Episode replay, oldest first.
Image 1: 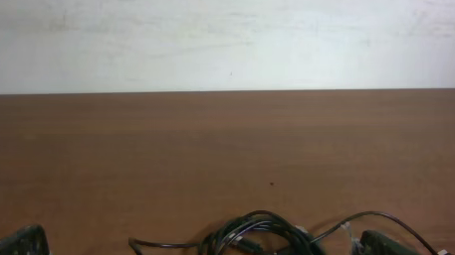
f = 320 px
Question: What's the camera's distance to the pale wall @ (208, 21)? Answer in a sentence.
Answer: In this image, the depth of the pale wall @ (208, 21) is roughly 58 cm.

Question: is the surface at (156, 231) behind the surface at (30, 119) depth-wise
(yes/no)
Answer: No.

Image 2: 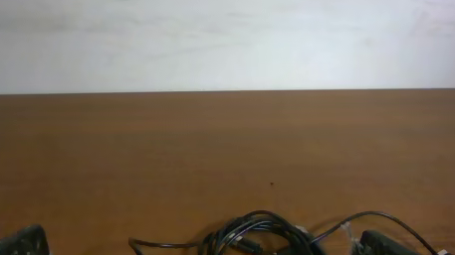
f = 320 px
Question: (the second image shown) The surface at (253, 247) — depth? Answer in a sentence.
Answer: From the lens, the surface at (253, 247) is about 30 cm away.

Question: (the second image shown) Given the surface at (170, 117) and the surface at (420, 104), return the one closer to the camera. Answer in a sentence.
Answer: When the surface at (170, 117) and the surface at (420, 104) are compared by distance to the camera, the closer is the surface at (170, 117).

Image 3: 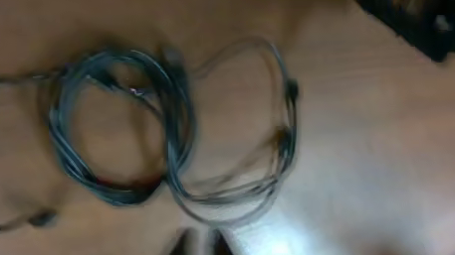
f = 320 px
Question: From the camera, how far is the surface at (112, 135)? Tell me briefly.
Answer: The depth of the surface at (112, 135) is 26 cm.

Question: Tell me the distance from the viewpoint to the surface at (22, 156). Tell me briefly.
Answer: The surface at (22, 156) sits 23 cm from the camera.

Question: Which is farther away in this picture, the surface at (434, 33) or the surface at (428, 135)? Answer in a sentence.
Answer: As for the surface at (434, 33) and the surface at (428, 135), the farther away is the surface at (428, 135).

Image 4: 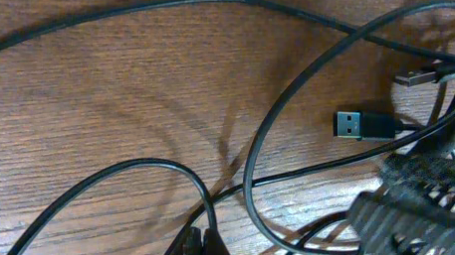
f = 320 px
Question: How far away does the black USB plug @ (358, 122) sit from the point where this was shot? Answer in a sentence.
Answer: The camera is separated from the black USB plug @ (358, 122) by 16 cm.

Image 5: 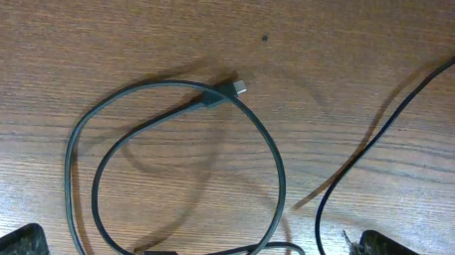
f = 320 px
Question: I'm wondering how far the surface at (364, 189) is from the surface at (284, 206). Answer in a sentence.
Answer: As the crow flies, the surface at (284, 206) to the surface at (364, 189) is 6 cm.

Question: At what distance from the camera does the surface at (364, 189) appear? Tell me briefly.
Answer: The surface at (364, 189) is at a depth of 26 cm.

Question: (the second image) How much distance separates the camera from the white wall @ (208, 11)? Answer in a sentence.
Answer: The range from the camera to the white wall @ (208, 11) is 57 cm.

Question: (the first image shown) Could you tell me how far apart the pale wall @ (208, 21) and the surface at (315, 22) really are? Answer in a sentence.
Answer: The surface at (315, 22) lies at a distance from the pale wall @ (208, 21) of about 20 cm.

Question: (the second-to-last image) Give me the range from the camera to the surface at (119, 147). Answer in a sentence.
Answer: The distance from the camera to the surface at (119, 147) is 14 cm.

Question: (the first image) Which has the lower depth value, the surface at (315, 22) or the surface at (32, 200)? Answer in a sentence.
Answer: From the camera's viewpoint, the closer of the surface at (315, 22) and the surface at (32, 200) is the surface at (32, 200).

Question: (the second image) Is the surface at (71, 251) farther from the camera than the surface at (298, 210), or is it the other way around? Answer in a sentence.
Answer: Between the surface at (71, 251) and the surface at (298, 210), the more distant from the lens is the surface at (298, 210).

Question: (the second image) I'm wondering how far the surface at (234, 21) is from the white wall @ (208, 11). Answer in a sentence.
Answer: The distance from the white wall @ (208, 11) to the surface at (234, 21) is 5 cm.

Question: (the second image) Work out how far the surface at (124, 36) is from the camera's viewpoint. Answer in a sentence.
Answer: The estimated depth of the surface at (124, 36) from the camera is 56 cm.

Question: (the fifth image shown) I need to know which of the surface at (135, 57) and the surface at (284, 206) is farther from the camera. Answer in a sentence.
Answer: Ranking the surface at (135, 57) and the surface at (284, 206) by depth, the farther comes out as the surface at (284, 206).

